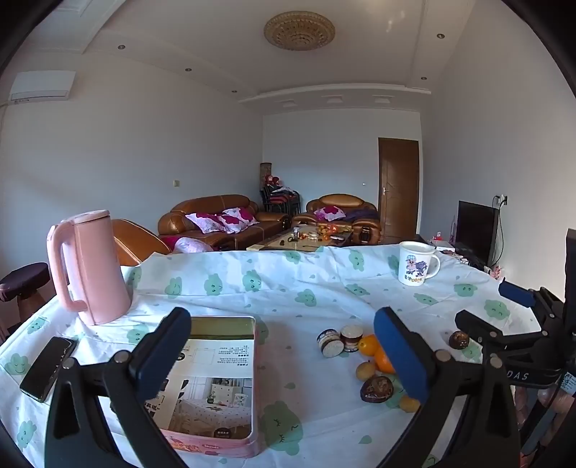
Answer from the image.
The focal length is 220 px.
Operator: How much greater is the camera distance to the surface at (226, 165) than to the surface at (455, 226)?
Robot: ~183 centimetres.
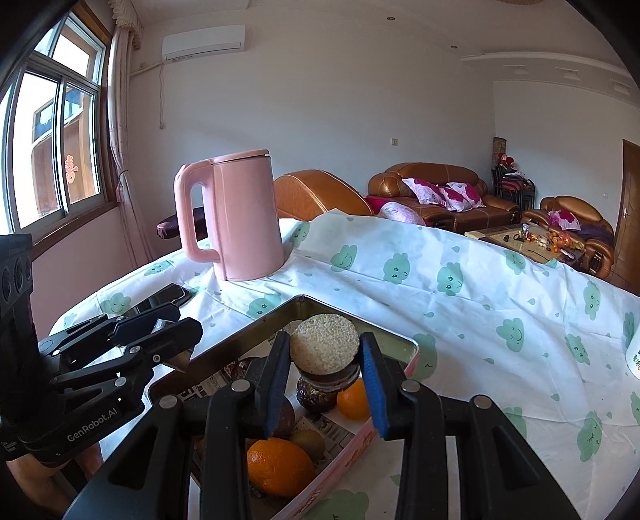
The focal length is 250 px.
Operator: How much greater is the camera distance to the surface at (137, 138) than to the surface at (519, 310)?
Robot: ~119 centimetres.
